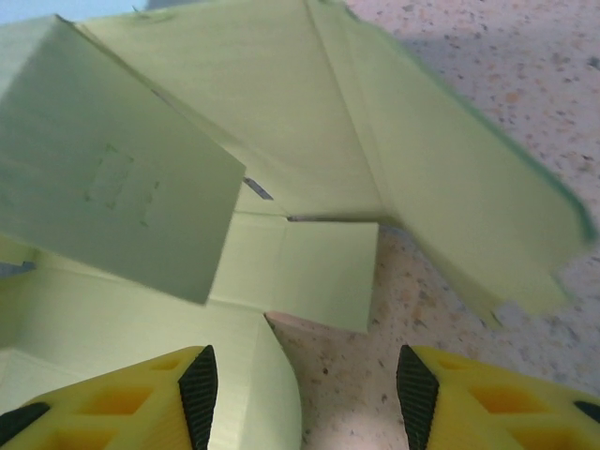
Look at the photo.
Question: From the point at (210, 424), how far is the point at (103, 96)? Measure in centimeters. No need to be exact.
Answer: 8

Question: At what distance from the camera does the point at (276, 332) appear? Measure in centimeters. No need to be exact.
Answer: 14

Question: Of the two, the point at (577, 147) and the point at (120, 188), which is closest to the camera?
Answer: point at (120, 188)

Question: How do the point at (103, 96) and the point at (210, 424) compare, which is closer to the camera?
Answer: point at (103, 96)

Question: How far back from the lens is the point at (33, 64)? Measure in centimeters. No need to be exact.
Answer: 6

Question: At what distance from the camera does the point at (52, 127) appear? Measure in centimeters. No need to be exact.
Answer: 6

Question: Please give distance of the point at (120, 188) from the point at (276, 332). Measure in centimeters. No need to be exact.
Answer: 9

